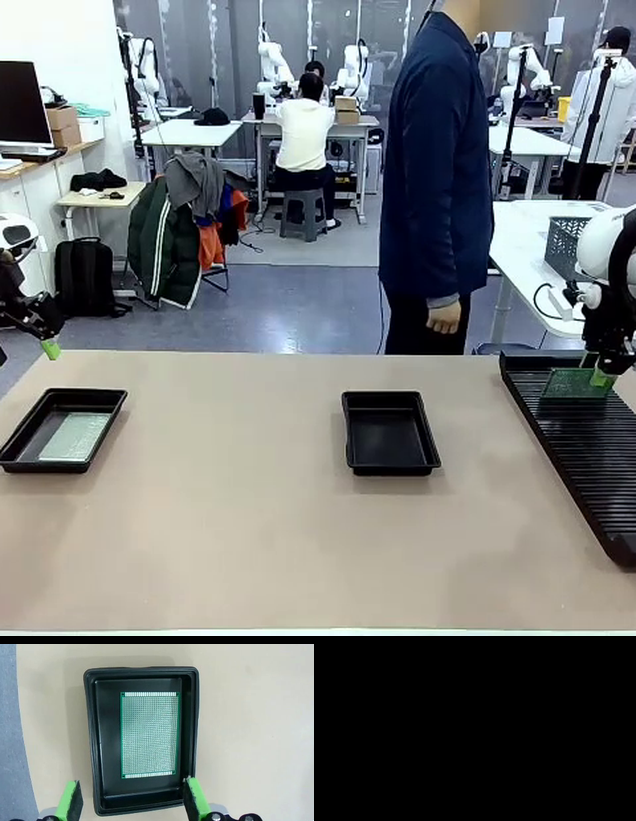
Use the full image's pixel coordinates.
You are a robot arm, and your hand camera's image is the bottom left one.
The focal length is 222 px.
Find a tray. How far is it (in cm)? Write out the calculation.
Position in the image: (92, 753)
Endpoints: (89, 741), (196, 739)
Span in pixels = √((196 − 89)² + (741 − 739)²) = 107 px
Physical span ≈ 13.4 cm
Distance from the camera = focal length × physical span ÷ span in pixels = 222 × 13.4 ÷ 107 = 27.8 cm
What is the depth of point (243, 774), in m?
0.345
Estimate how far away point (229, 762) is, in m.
0.335
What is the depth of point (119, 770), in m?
0.301
